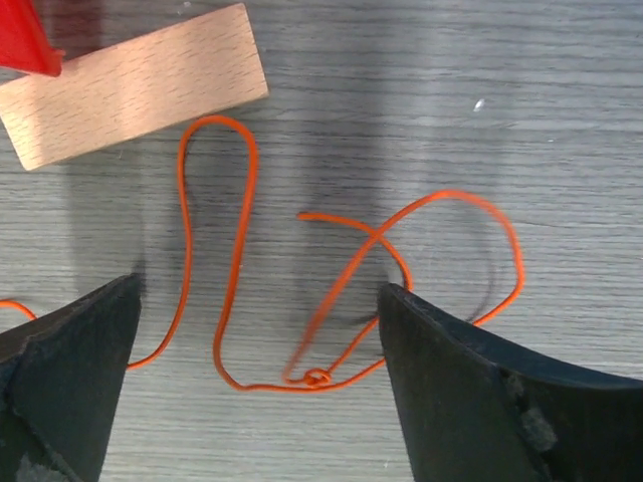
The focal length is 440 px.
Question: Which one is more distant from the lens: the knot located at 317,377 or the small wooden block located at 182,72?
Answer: knot

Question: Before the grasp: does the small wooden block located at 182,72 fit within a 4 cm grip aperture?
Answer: yes

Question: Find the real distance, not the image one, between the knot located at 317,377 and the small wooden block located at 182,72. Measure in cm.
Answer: 11

